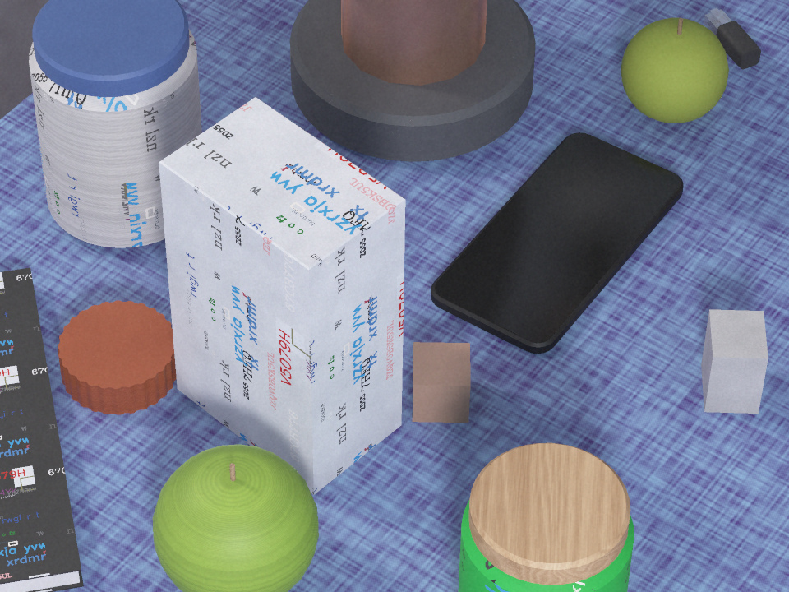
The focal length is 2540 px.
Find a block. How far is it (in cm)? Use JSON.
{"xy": [734, 361], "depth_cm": 127.4}
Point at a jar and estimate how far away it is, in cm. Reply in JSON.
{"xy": [112, 112], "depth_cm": 129.7}
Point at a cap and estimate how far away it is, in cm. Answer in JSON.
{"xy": [117, 357], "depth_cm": 129.7}
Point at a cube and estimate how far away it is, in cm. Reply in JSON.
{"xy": [441, 382], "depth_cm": 127.7}
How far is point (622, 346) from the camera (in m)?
1.333
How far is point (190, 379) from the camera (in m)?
1.292
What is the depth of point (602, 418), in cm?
129.9
